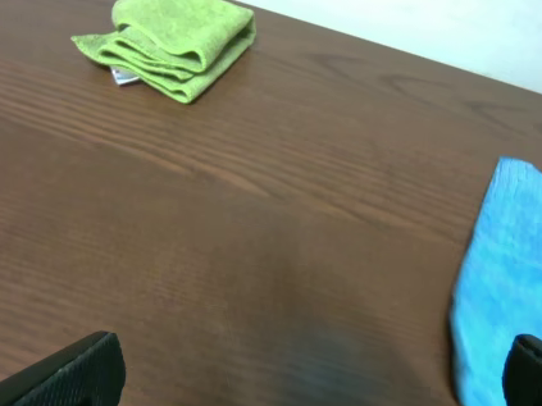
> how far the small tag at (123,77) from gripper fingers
approximately 350 millimetres
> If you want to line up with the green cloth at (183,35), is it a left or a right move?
left
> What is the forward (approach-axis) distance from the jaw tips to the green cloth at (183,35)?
approximately 350 millimetres
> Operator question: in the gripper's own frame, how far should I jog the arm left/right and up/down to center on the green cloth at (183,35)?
left: 120 millimetres / up: 48 millimetres
